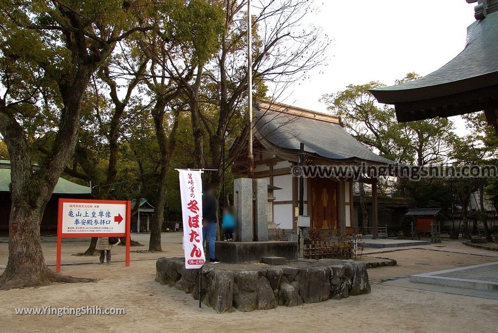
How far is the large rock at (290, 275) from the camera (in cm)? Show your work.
Endpoints: (283, 272), (298, 272)
Actual span ≈ 26.9 cm
Apparent span = 298 - 283 = 15 px
Focal length ≈ 380 px
Depth = focal length * actual span / apparent span = 380 * 26.9 / 15 = 681.5 cm
